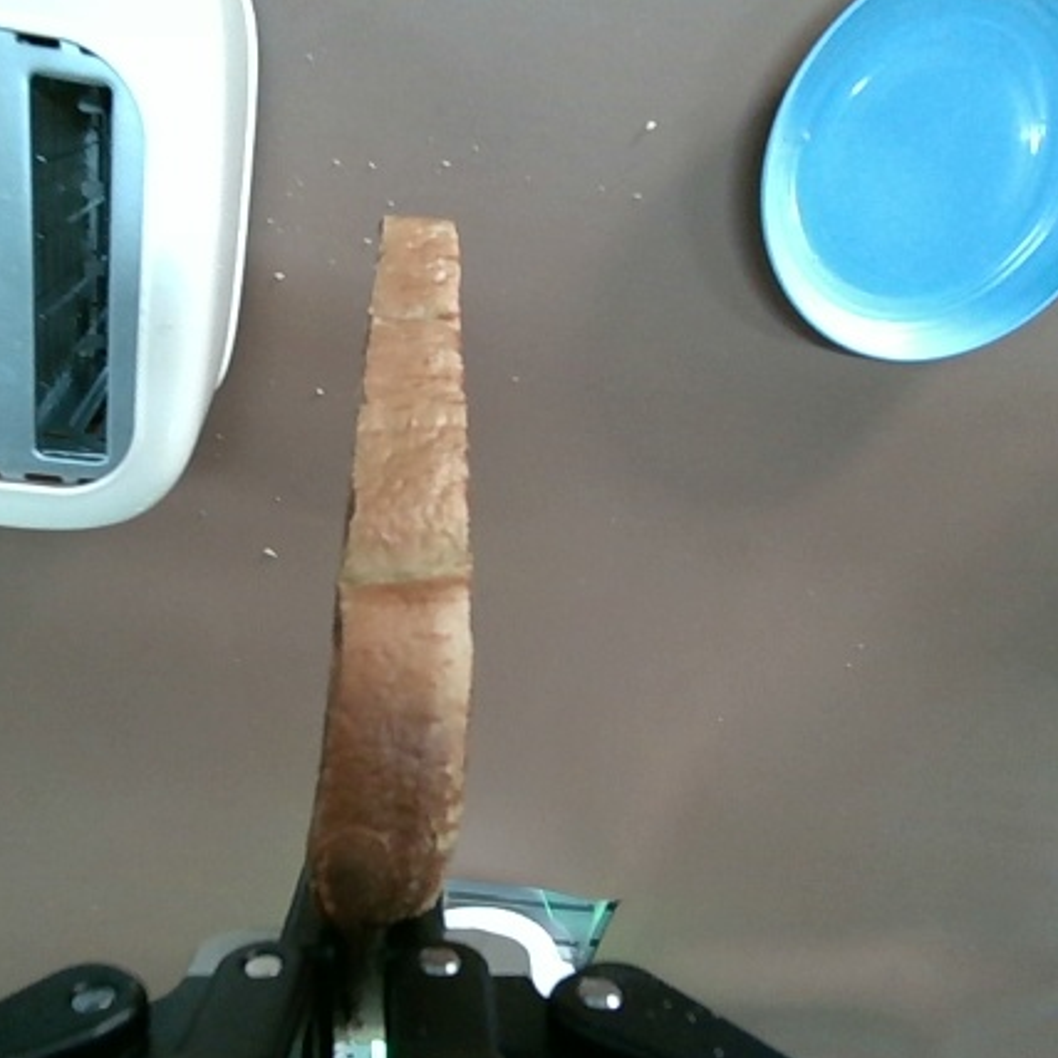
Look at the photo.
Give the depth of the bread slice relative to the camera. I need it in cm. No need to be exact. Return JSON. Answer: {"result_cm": 12}
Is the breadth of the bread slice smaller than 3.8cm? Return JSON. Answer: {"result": true}
